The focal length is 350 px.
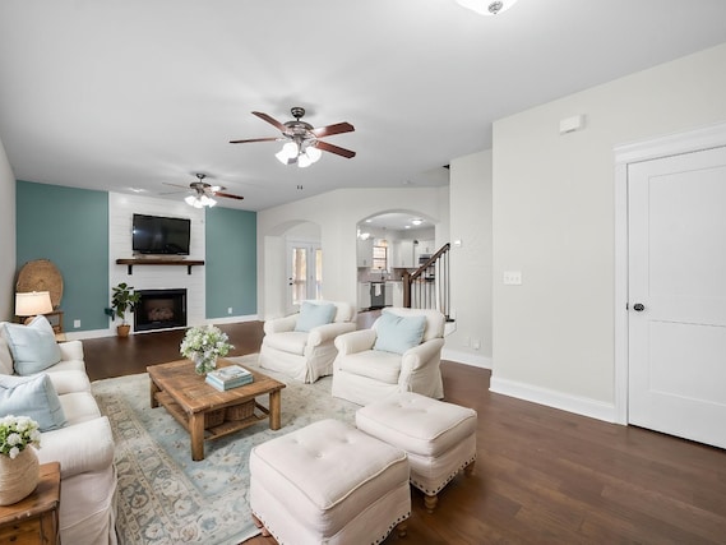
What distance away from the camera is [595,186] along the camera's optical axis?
9.63 feet

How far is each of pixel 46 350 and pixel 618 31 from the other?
15.9ft

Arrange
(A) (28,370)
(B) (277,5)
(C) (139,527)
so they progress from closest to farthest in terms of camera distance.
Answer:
(C) (139,527) < (B) (277,5) < (A) (28,370)

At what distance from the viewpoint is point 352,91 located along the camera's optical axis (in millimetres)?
2966

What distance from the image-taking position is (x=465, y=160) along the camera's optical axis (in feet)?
15.0

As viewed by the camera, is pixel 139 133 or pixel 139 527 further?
pixel 139 133

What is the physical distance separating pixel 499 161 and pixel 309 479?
10.8 feet

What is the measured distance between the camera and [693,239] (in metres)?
2.53

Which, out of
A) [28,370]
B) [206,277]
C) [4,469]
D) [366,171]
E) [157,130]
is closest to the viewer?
[4,469]

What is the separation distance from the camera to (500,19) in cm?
211

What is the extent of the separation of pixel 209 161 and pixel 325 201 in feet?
7.95

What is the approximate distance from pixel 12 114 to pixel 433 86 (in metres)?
4.00

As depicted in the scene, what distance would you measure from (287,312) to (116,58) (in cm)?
712

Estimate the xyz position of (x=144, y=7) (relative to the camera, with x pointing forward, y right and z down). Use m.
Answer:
(2.03, -1.26, -1.54)

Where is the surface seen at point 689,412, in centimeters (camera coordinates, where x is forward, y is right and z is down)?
(255, 241, 104)

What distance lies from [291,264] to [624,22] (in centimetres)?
819

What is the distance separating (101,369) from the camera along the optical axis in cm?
445

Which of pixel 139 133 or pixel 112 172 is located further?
pixel 112 172

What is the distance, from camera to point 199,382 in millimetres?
2770

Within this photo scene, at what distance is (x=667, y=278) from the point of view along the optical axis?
264 cm

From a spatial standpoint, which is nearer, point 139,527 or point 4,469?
point 4,469

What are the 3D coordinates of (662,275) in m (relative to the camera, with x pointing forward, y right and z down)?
(2.66, 2.31, 0.02)

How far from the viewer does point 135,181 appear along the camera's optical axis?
19.2ft
